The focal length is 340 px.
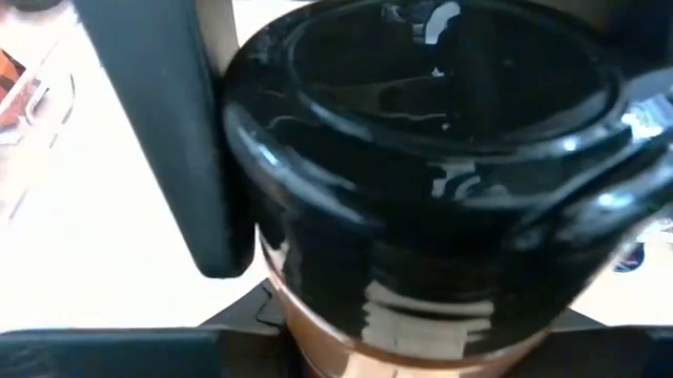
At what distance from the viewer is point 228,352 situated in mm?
38

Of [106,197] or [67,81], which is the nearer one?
[106,197]

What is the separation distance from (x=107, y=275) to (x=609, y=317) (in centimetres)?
32.0

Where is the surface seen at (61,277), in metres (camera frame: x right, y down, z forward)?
(-0.187, 0.057, 0.227)

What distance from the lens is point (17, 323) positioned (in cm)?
21.2

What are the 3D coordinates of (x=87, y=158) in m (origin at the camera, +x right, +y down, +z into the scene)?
(-0.204, -0.028, 0.273)

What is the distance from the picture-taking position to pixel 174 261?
0.231 metres

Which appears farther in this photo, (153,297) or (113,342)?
(153,297)

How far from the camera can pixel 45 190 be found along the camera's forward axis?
25.9 cm

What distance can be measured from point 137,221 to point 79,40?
0.236 metres

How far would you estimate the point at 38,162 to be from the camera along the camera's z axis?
10.73 inches

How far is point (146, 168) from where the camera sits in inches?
10.54

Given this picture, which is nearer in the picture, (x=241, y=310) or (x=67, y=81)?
(x=241, y=310)

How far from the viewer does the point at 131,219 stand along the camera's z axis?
0.246 meters

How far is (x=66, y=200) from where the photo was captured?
255 mm

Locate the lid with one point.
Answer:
(422, 137)

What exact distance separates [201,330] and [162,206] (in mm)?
244
